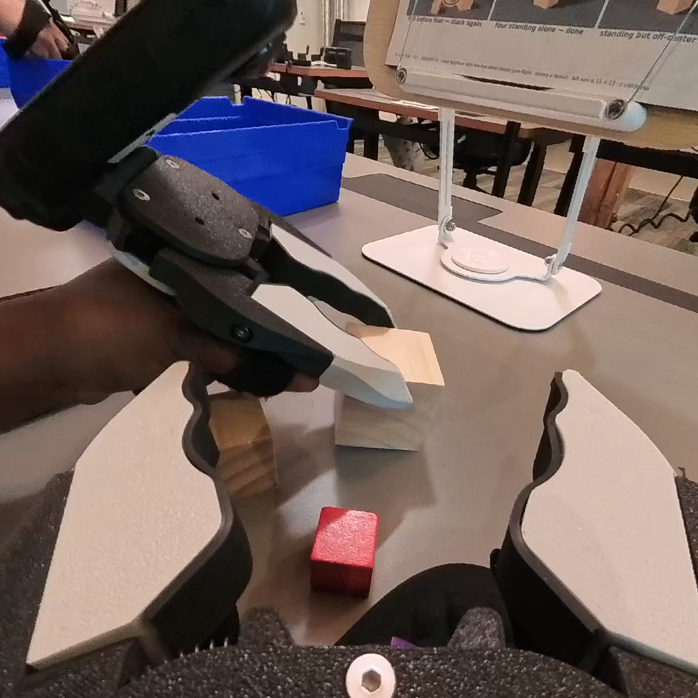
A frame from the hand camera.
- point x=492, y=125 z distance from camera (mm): 1704
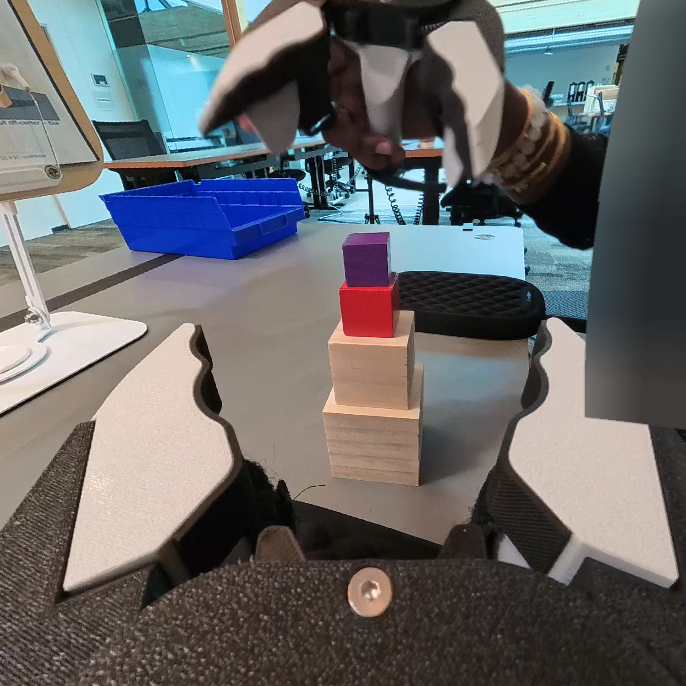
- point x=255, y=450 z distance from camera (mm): 248
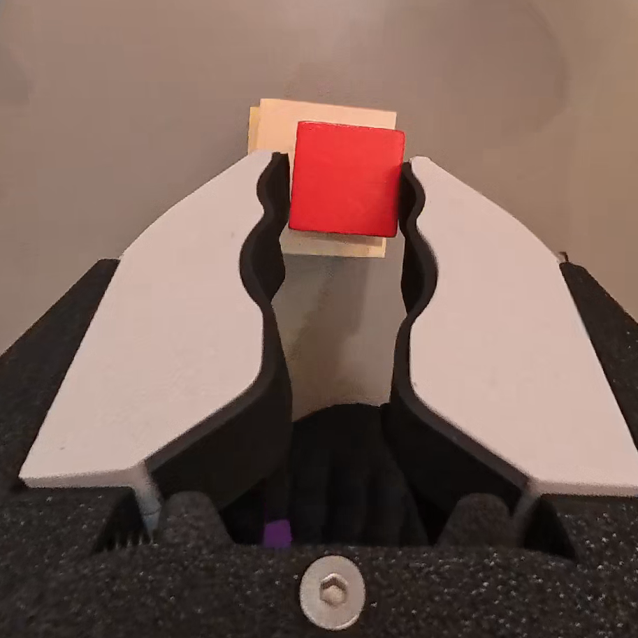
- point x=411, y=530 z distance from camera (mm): 251
